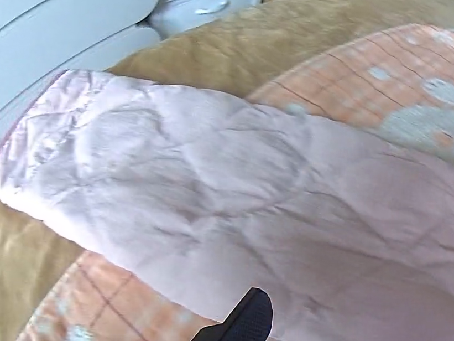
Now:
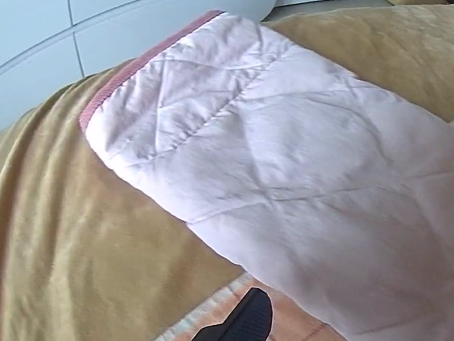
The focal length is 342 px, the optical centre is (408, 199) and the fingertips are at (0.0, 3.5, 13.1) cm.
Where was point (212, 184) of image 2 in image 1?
[51, 187]
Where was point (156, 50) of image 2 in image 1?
[24, 113]
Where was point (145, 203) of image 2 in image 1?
[29, 221]
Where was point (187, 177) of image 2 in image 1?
[38, 188]
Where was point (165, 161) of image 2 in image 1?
[29, 183]
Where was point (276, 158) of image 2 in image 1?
[87, 159]
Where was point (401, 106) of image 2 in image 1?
[186, 93]
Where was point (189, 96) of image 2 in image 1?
[45, 137]
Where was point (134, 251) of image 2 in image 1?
[24, 255]
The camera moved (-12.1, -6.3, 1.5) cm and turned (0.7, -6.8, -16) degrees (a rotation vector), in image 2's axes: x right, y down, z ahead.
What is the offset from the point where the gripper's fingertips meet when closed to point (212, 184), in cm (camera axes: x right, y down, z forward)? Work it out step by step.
In image 1: (51, 187)
Lens distortion: too large to triangulate
Depth by eye ≈ 14.9 cm
Right of the camera ≈ -9.7 cm
Down from the camera ≈ -0.7 cm
Offset = (right, down, depth) − fingertips = (-9.7, -0.7, 14.9) − (0.0, 3.5, 13.1) = (-9.7, -4.2, 1.8) cm
If I closed now, would that point be between the fingertips? no
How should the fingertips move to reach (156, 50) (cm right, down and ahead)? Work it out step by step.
In image 1: (24, 113)
Lens distortion: too large to triangulate
Depth by eye ≈ 16.1 cm
Right of the camera ≈ -16.4 cm
Down from the camera ≈ -9.7 cm
Offset = (right, down, depth) − fingertips = (-16.4, -9.7, 16.1) − (0.0, 3.5, 13.1) = (-16.4, -13.2, 3.0) cm
If I closed now, would that point be between the fingertips? no
